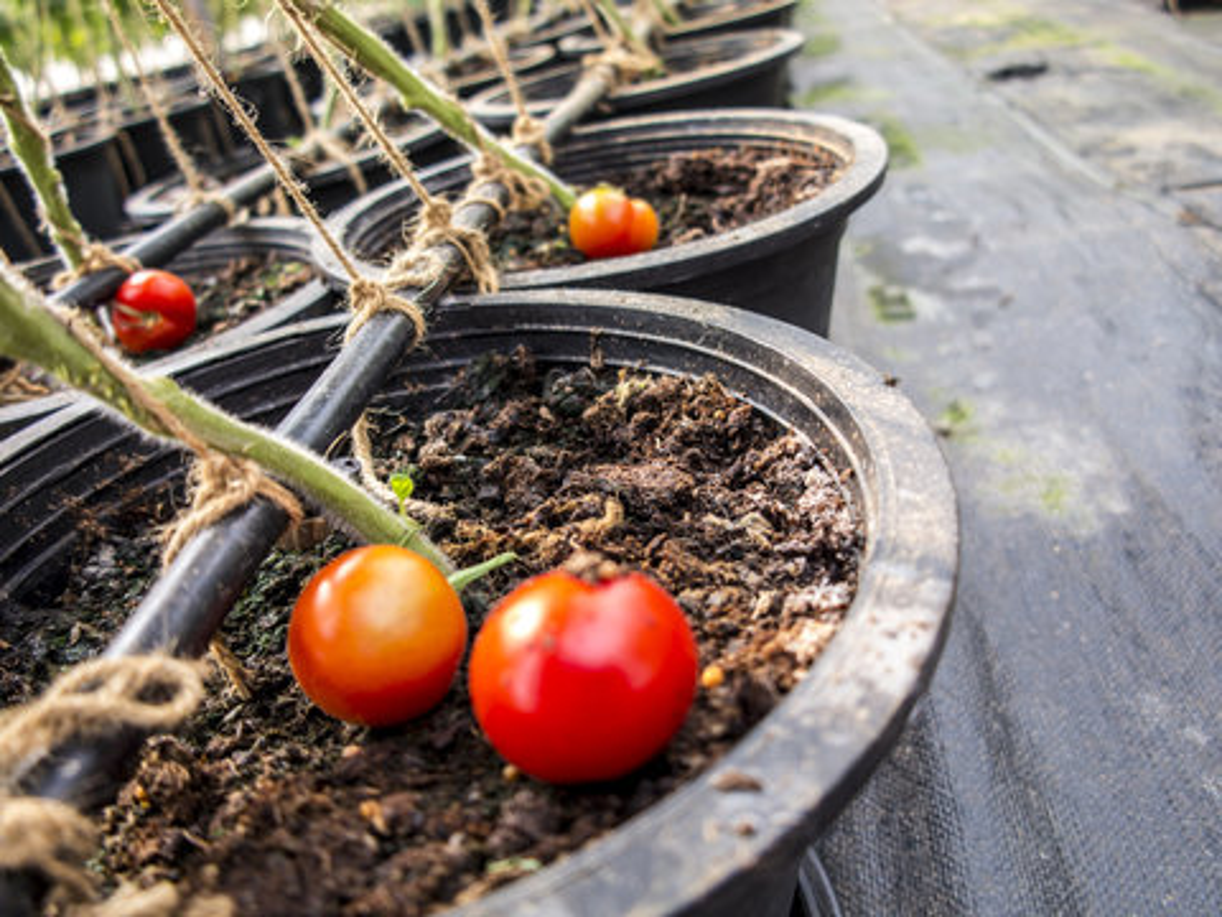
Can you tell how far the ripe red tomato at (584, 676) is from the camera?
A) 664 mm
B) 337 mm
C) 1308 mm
B
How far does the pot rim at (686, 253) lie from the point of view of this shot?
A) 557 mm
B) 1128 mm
A
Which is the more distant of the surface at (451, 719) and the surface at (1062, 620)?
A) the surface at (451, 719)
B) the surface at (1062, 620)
B
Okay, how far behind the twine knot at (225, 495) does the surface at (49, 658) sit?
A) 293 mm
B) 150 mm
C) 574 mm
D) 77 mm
D
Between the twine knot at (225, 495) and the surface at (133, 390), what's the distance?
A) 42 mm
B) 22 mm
A
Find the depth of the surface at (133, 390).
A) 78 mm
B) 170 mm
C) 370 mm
C
